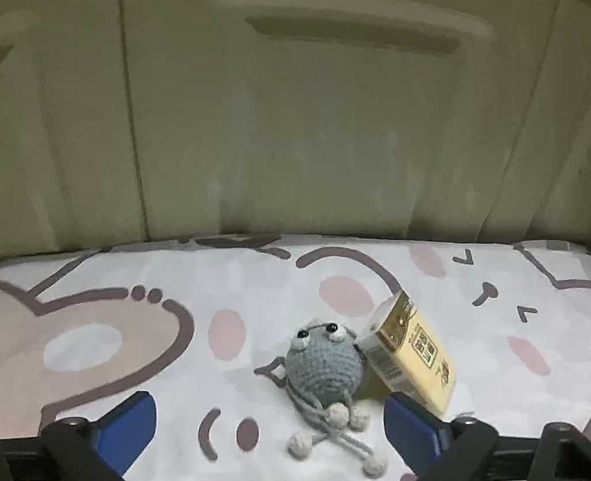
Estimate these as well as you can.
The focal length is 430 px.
<question>Tell me which of the tilted yellow cardboard carton seen at 412,355 and the cartoon-printed white cloth mat seen at 88,304 sits nearer to the lens.</question>
<answer>The tilted yellow cardboard carton.</answer>
<question>What's the 3D distance point 220,233 to the tilted yellow cardboard carton seen at 412,355? [centimeters] No need to be exact. Write numbers in words.</question>
<answer>Twenty-two centimetres.</answer>
<question>What's the distance to point 220,233 from the camera position? [centimeters] No need to be exact. Write numbers in words.</question>
<answer>Forty centimetres.</answer>
<question>distance camera point 254,188
[centimeters] No need to be exact. Write numbers in words.</question>
<answer>Thirty-eight centimetres.</answer>
<question>distance camera point 94,372
[centimeters] No need to be exact. Write numbers in words.</question>
<answer>Twenty-eight centimetres.</answer>
<question>How far does the cartoon-printed white cloth mat seen at 88,304 sit from point 254,188? [centimeters] No need to be exact. Write numbers in words.</question>
<answer>Seventeen centimetres.</answer>
<question>In this picture, how far from the camera is point 310,14? [centimeters] No need to be exact. Write numbers in words.</question>
<answer>Twenty-eight centimetres.</answer>
<question>What is the distance between point 310,14 and point 94,372, measured point to point? [centimeters] No need to be exact. Write numbers in words.</question>
<answer>Thirty centimetres.</answer>
